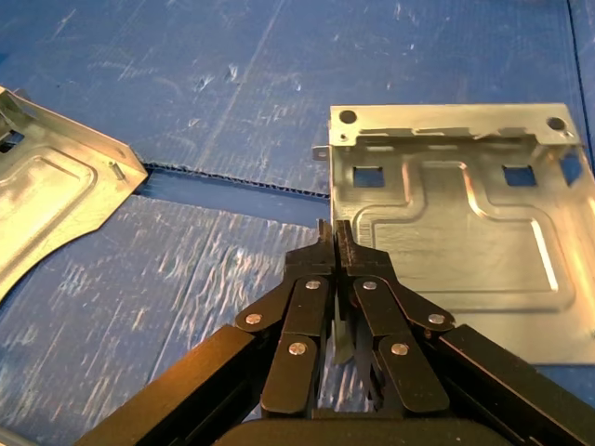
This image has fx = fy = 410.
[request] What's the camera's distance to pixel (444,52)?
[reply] ~24.6 centimeters
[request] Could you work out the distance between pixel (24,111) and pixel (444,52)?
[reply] ~24.4 centimeters
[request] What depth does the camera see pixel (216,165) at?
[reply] ~20.6 centimeters
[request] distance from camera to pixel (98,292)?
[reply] ~17.5 centimeters
